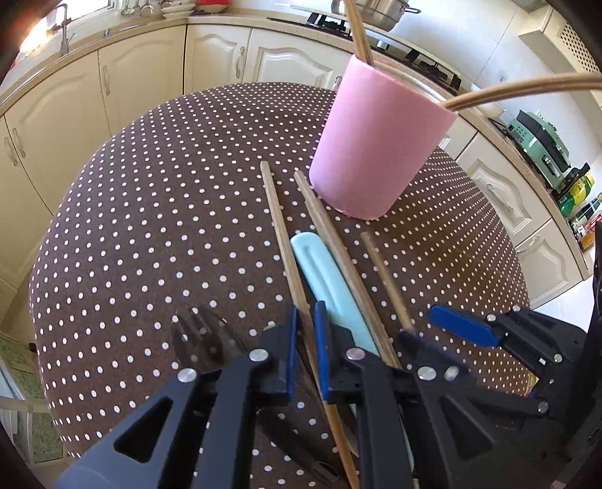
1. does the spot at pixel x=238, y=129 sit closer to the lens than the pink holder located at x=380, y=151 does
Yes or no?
No.
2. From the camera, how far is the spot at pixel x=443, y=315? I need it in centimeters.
It's 13.7 centimeters away.
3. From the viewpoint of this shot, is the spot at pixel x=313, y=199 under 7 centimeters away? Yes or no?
No.
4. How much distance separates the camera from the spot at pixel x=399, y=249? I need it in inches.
The depth is 7.1 inches.
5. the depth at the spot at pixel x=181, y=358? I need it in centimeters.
Depth: 10.2 centimeters.
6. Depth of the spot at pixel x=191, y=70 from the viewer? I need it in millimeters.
Looks like 760 millimeters.
